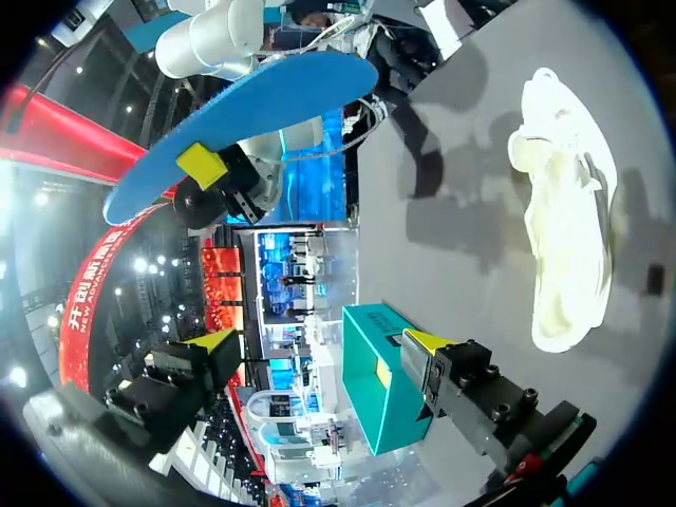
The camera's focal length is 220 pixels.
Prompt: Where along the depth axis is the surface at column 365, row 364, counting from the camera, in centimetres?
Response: 73.5cm

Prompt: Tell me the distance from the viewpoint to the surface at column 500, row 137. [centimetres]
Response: 23.4cm

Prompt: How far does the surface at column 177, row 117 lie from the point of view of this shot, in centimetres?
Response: 411.9cm

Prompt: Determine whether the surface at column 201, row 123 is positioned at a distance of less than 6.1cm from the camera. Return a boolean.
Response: false

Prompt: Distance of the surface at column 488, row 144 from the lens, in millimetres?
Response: 263mm

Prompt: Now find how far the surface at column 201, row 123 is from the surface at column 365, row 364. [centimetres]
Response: 82.4cm

